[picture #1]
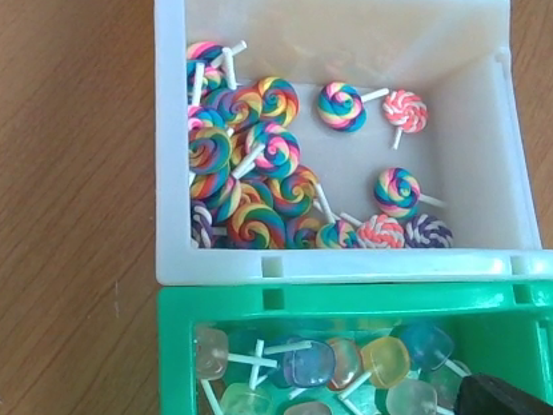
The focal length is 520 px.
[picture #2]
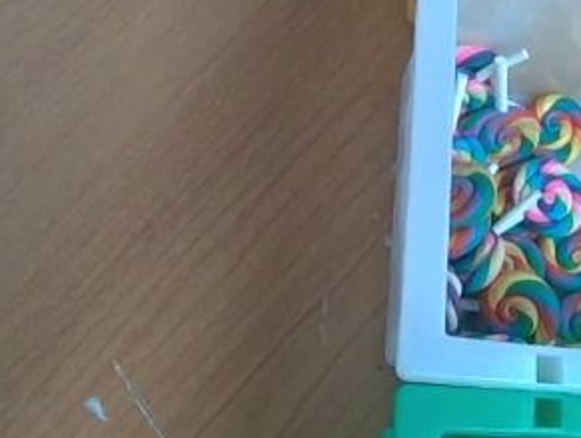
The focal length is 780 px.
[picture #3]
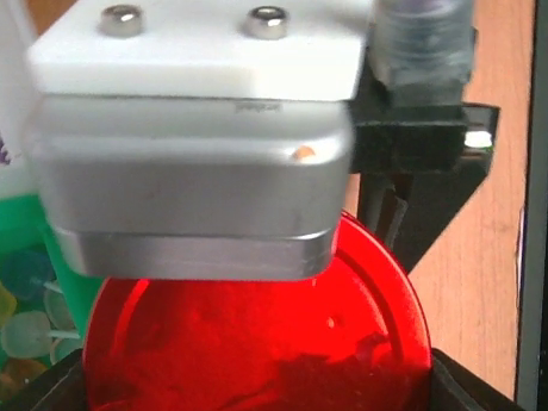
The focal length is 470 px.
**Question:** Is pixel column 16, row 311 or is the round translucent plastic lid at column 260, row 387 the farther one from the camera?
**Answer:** Pixel column 16, row 311.

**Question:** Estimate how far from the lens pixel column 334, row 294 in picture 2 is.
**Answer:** 25.5 centimetres.

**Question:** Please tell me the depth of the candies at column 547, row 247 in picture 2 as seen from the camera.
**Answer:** 25.2 centimetres.

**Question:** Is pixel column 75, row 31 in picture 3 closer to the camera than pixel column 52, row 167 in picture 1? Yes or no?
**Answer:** Yes.

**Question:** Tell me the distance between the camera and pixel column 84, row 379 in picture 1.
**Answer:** 20.7 centimetres.

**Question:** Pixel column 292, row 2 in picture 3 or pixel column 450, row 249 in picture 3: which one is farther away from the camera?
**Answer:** Pixel column 450, row 249 in picture 3.

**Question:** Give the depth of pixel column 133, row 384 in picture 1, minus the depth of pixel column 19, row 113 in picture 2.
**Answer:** -5.2 centimetres.

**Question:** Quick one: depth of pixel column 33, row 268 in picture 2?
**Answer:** 25.1 centimetres.

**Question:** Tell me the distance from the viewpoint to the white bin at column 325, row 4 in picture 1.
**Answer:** 21.3 centimetres.

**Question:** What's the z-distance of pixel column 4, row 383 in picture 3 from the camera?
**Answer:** 19.4 centimetres.

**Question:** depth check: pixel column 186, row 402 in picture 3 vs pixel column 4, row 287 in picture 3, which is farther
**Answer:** Pixel column 4, row 287 in picture 3.

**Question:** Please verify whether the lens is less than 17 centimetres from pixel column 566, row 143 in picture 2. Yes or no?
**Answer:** No.

